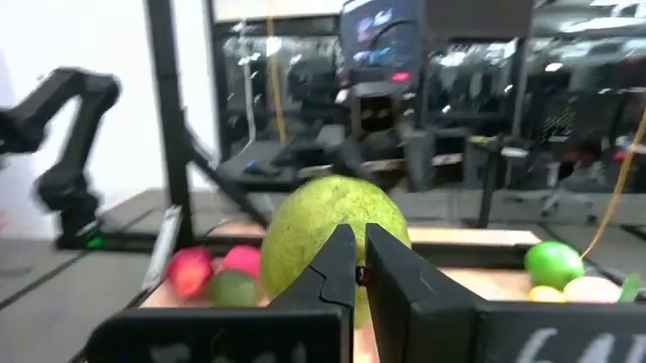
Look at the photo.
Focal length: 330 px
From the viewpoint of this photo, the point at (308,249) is 114mm away.
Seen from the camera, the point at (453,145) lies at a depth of 341mm.
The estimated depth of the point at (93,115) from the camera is 649mm.
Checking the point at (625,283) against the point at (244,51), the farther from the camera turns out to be the point at (244,51).
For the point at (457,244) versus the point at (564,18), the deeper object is the point at (564,18).
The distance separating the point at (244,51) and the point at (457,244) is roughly 3279mm.
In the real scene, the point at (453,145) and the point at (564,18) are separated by 3821mm, point to point.
